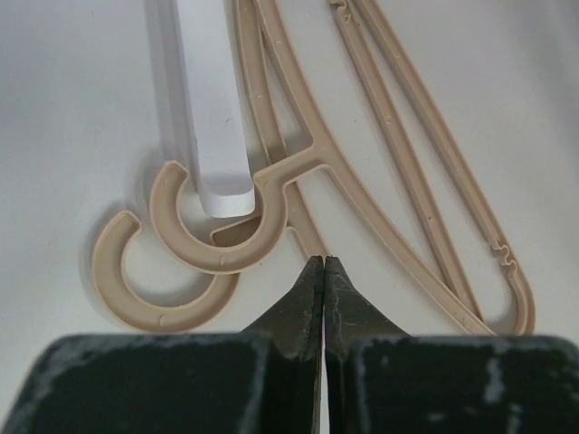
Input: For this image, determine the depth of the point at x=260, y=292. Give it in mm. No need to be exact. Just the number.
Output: 243
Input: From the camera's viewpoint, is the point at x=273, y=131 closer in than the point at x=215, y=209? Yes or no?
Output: no
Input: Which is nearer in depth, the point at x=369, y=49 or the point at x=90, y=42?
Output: point at x=90, y=42
